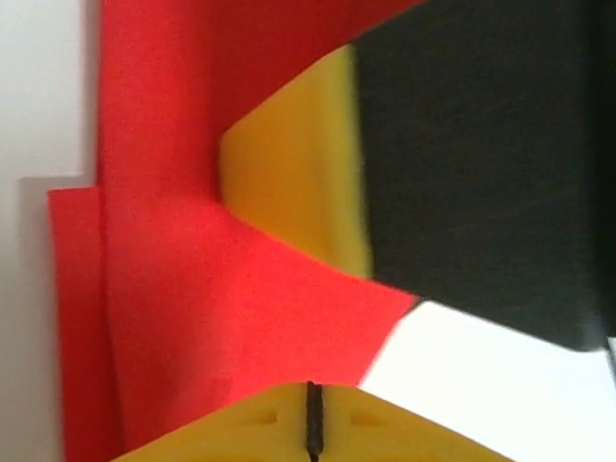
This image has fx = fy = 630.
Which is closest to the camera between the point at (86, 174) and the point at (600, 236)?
The point at (600, 236).
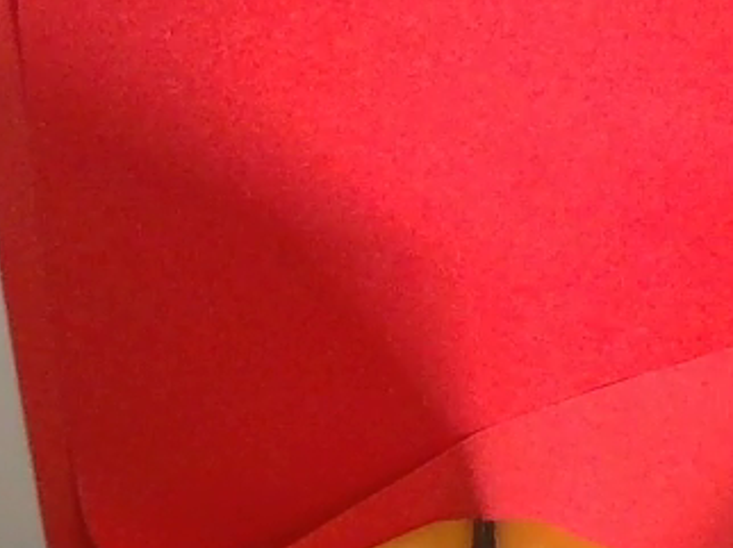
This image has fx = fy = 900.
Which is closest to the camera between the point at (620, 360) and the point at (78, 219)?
The point at (78, 219).
